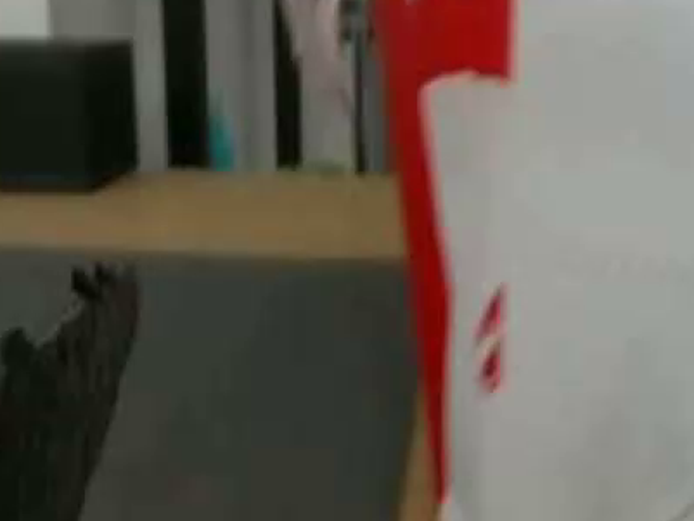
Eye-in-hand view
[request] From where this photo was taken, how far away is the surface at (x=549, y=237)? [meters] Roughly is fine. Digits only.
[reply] 0.22
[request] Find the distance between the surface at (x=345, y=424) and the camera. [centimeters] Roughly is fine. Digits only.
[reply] 41
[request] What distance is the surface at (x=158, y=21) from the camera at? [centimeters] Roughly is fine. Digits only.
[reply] 111
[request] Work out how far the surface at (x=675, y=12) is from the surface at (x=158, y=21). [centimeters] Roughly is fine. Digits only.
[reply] 98
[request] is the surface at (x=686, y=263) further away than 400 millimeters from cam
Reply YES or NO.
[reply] NO
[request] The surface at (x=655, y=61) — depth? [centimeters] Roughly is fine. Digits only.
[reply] 21
